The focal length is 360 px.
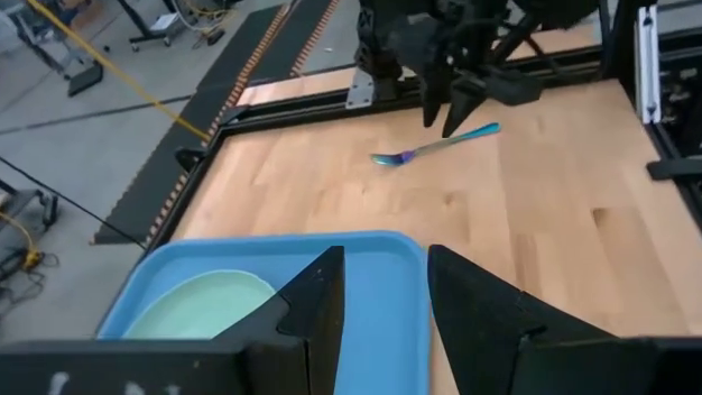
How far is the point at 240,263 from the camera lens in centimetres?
53.6

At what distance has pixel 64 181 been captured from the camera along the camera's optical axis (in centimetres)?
271.6

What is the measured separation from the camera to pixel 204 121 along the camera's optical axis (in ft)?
8.586

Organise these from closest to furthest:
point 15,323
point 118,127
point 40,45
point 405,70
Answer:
point 405,70
point 15,323
point 118,127
point 40,45

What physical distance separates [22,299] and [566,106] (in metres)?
2.708

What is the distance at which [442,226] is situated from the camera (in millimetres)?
475

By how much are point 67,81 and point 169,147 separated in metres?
2.957

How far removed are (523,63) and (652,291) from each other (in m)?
0.416

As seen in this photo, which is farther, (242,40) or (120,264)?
(242,40)

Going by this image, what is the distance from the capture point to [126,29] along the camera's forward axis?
4881 mm

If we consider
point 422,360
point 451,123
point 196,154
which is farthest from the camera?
point 196,154

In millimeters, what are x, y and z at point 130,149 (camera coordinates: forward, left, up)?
(2704, 1645, 355)

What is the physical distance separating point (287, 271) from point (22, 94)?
5822 millimetres

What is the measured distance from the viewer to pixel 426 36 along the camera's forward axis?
340 millimetres

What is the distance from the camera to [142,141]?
2.720 m

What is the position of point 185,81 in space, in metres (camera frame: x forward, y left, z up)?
(3.229, 1.472, 1.032)

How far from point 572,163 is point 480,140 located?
0.129 meters

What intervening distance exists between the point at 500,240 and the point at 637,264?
0.444 ft

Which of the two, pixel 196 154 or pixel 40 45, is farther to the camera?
pixel 40 45

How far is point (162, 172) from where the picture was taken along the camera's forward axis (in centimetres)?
231.8

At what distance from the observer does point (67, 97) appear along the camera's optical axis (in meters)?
3.942

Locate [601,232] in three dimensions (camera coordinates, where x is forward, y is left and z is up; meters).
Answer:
(0.406, -0.284, -0.040)

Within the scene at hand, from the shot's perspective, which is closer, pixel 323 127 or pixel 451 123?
pixel 451 123
